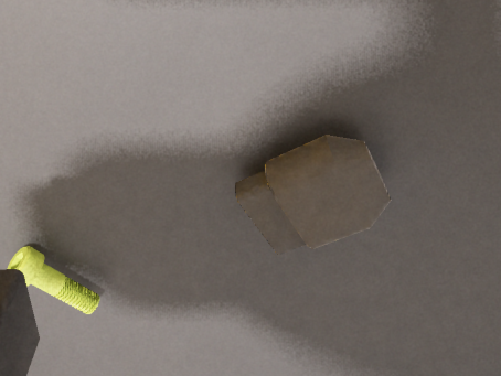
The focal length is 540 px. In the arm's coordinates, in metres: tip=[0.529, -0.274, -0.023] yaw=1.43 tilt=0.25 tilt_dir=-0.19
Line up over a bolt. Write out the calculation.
Bolt: at (53, 280)
Where the gripper would land: (253, 156)
Gap right in the picture ≈ -0.047 m
Gap up in the picture ≈ -0.032 m
Picture right, in the arm's axes = (cos(yaw), sin(yaw)) = (cos(1.43), sin(1.43)) = (0.140, 0.990)
Picture up, in the arm's axes = (-sin(yaw), cos(yaw)) = (-0.990, 0.140)
Move = gap right × picture right + gap up × picture up = -0.047 × (0.140, 0.990) + (-0.032) × (-0.990, 0.140) = (0.025, -0.051) m
Target = tip + move = (0.529, -0.274) + (0.025, -0.051) = (0.554, -0.325) m
Length of the move = √(0.025² + (-0.051)²) = 0.057 m
Lined up to begin with (within 0.02 m)? 0.057 ≥ 0.02, so no
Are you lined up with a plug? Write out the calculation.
Plug: at (315, 194)
Where the gripper would land: (253, 156)
Gap right in the picture ≈ 0.011 m
Gap up in the picture ≈ -0.002 m
Picture right, in the arm's axes = (cos(yaw), sin(yaw)) = (cos(1.43), sin(1.43)) = (0.140, 0.990)
Picture up, in the arm's axes = (-sin(yaw), cos(yaw)) = (-0.990, 0.140)
Move = gap right × picture right + gap up × picture up = 0.011 × (0.140, 0.990) + (-0.002) × (-0.990, 0.140) = (0.004, 0.011) m
Target = tip + move = (0.529, -0.274) + (0.004, 0.011) = (0.533, -0.263) m
Length of the move = √(0.004² + 0.011²) = 0.012 m
Lined up (within 0.02 m)? 0.012 < 0.02, so yes
